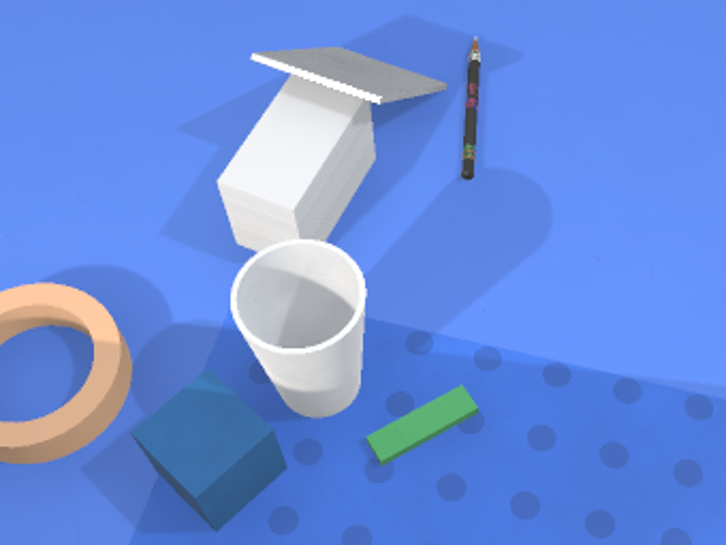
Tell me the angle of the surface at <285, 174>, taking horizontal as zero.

0°

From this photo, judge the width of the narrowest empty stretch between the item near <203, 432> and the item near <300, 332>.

2.0 cm

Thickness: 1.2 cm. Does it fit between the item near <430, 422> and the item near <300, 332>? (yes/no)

yes

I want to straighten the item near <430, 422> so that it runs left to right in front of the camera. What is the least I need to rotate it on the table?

29°

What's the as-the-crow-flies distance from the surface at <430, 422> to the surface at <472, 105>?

23.6 cm

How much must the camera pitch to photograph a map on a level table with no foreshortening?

33°

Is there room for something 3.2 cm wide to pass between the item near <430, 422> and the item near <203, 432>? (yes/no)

yes

